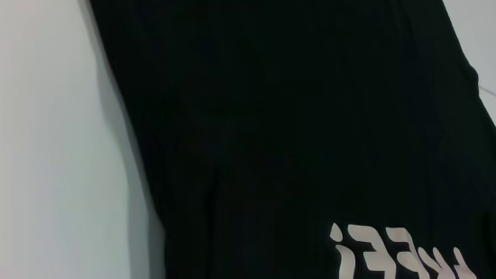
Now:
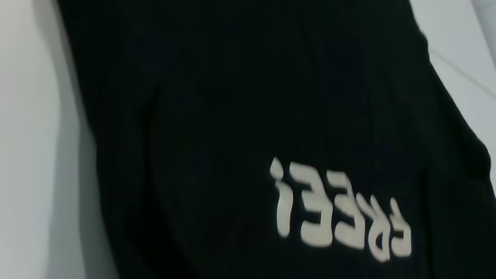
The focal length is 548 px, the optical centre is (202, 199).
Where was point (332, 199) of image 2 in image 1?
[394, 257]
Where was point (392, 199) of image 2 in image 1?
[455, 248]
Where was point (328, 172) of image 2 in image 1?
[388, 230]
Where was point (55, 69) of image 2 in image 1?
[124, 164]
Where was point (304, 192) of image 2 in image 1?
[365, 253]
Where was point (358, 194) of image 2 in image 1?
[420, 248]
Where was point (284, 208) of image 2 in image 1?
[346, 272]
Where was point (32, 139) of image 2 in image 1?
[108, 234]
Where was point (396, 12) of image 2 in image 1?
[444, 53]
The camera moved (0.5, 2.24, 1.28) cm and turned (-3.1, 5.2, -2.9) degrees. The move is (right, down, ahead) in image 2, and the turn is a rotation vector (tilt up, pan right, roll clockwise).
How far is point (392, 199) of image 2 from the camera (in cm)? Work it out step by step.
Same point in image 1: (455, 248)
Lens distortion: small
With the camera's turn undone = (455, 248) rotated by (3.1, -5.2, 2.9) degrees = (394, 228)
Parallax in y = 228 − 199 = 29 px
Pixels from centre = 228 − 199 = 29 px
Depth = (focal length × move down − pixels from centre × move ahead) / parallax = (548 × 2.24 − 29 × 1.28) / 29 = (1227.52 − 37.12) / 29 = 1190.4 / 29 = 41.0 cm
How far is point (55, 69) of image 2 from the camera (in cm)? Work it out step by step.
Same point in image 1: (124, 164)
Lens distortion: small
With the camera's turn undone = (124, 164) rotated by (3.1, -5.2, 2.9) degrees = (75, 128)
Parallax in y = 128 − 69 = 59 px
Pixels from centre = 128 − 199 = -71 px
Depth = (focal length × move down − pixels from centre × move ahead) / parallax = (548 × 2.24 − (-71) × 1.28) / 59 = (1227.52 − (-90.88)) / 59 = 1318.4 / 59 = 22.3 cm
